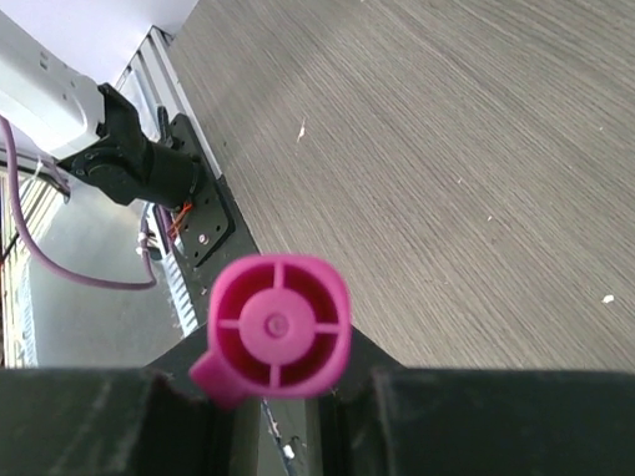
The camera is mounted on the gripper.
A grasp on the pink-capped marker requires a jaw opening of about 0.7 inches.
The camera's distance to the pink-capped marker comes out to 2.5 inches.
